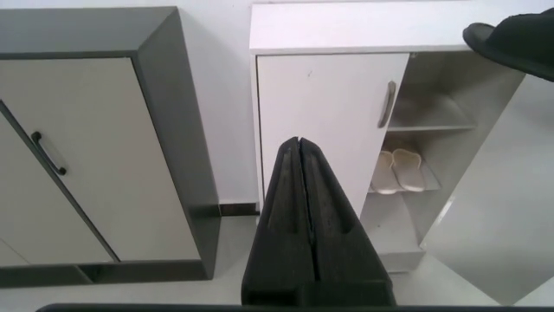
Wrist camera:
lens-to-point (378, 187) distance (cm): 74.0
point (468, 90) range from camera (cm): 62.7
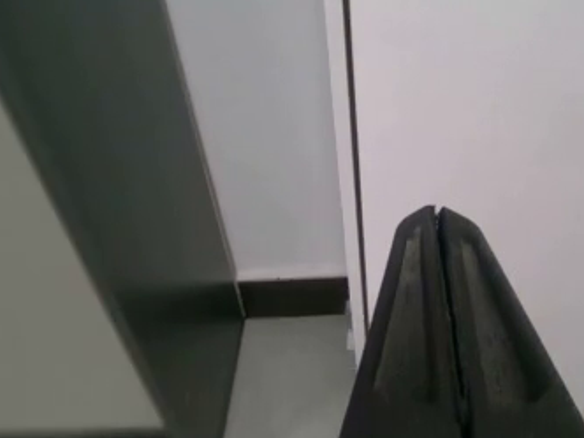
lens-to-point (352, 21) distance (cm): 30.3
point (254, 343) range from camera (cm): 79.2
